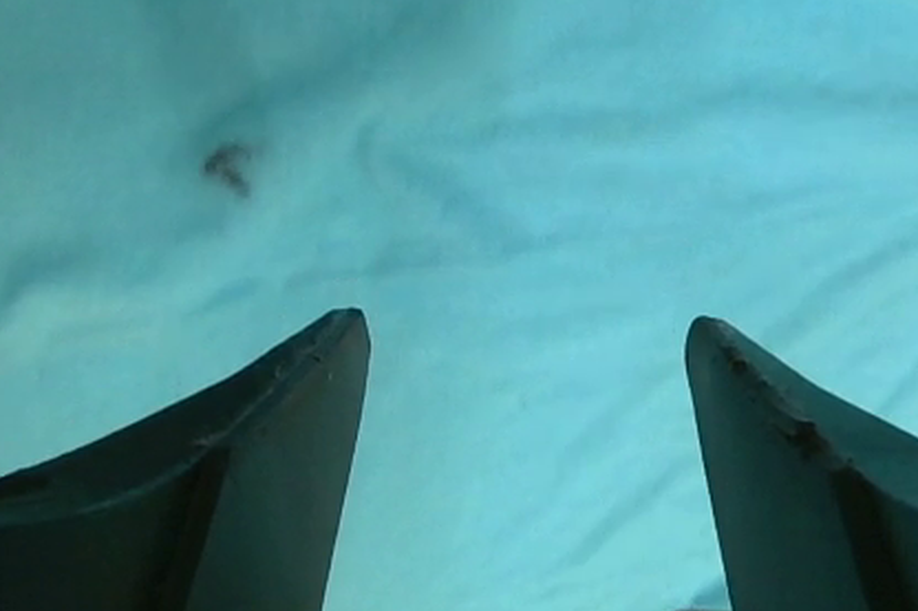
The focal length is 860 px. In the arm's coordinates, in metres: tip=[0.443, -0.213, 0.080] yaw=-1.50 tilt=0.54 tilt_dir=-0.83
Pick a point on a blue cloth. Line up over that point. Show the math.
Blue cloth: at (237, 29)
Where the gripper would land: (415, 175)
Gap right in the image: about -0.033 m
Gap up in the image: about 0.039 m
Image right, in the arm's axes = (cos(yaw), sin(yaw)) = (cos(-1.50), sin(-1.50)) = (0.071, -0.997)
Image up, in the arm's axes = (-sin(yaw), cos(yaw)) = (0.997, 0.071)
Move = gap right * image right + gap up * image up = -0.033 * (0.071, -0.997) + 0.039 * (0.997, 0.071) = (0.037, 0.036) m
New position = tip + move = (0.443, -0.213) + (0.037, 0.036) = (0.480, -0.177) m
Distance to move = sqrt(0.037^2 + 0.036^2) = 0.052 m
Lined up before moving (within 0.02 m)? 0.052 >= 0.02, so no
